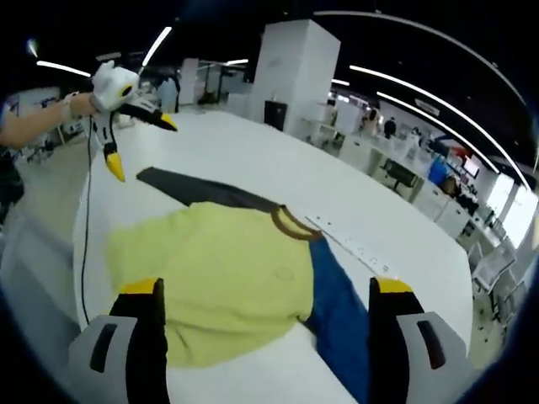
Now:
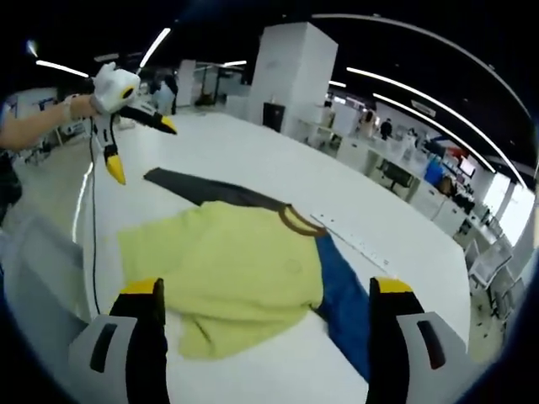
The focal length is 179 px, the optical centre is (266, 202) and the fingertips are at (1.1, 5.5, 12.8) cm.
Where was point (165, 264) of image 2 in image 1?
[151, 267]
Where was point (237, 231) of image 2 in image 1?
[225, 234]
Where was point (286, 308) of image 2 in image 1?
[272, 319]
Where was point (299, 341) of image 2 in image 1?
[284, 354]
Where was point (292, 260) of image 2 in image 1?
[283, 266]
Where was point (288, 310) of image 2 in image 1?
[274, 321]
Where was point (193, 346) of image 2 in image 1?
[173, 354]
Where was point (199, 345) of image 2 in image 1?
[178, 354]
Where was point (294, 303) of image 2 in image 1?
[281, 313]
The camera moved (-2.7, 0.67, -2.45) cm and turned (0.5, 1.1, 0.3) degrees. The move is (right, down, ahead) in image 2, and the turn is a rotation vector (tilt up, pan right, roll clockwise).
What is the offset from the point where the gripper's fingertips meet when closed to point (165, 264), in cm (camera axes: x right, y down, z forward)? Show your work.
Same point in image 1: (151, 267)
Lens distortion: too large to triangulate
Depth by eye ≈ 27.3 cm
Right of the camera ≈ -18.4 cm
Down from the camera ≈ 11.4 cm
From the fingertips = (right, down, depth) - fingertips = (-18.4, 11.4, 27.3) - (1.1, 5.5, 12.8) = (-19.5, 5.9, 14.5) cm
If I closed now, would that point be between the fingertips? no
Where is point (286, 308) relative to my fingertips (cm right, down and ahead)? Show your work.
Same point in image 1: (272, 319)
Lens distortion: too large to triangulate
Depth by eye ≈ 25.5 cm
Right of the camera ≈ 3.3 cm
Down from the camera ≈ 17.5 cm
From the fingertips = (right, down, depth) - fingertips = (3.3, 17.5, 25.5) - (1.1, 5.5, 12.8) = (2.2, 12.0, 12.7) cm
If I closed now, would that point be between the fingertips? no
